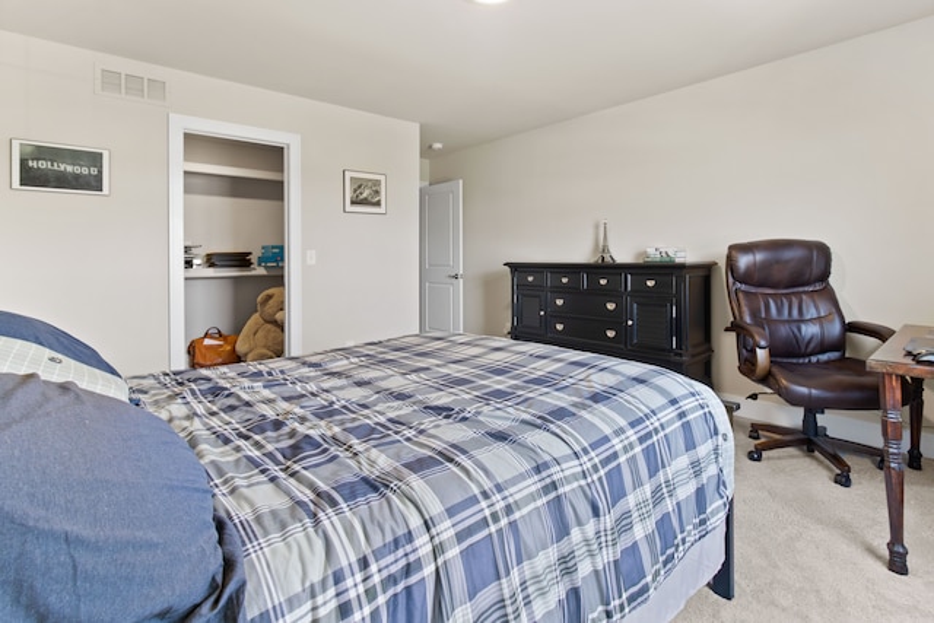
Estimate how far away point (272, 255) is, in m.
4.609
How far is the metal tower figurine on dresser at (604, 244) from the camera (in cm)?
416.8
